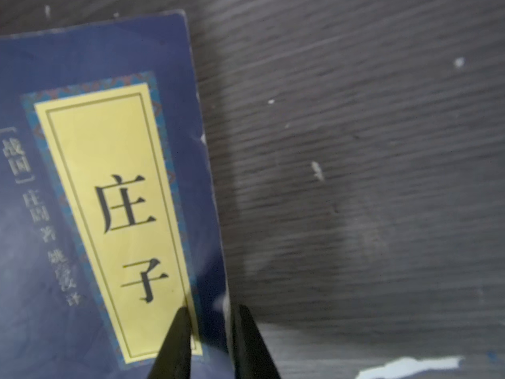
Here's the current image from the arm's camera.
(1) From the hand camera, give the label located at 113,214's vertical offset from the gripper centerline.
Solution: Up 3.9 cm
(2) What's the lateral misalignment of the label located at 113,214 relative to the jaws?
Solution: Left 3.0 cm
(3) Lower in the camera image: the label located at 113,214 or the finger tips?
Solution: The finger tips
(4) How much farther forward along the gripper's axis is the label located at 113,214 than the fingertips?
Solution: 0.5 cm
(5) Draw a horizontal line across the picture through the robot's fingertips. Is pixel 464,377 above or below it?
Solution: Below
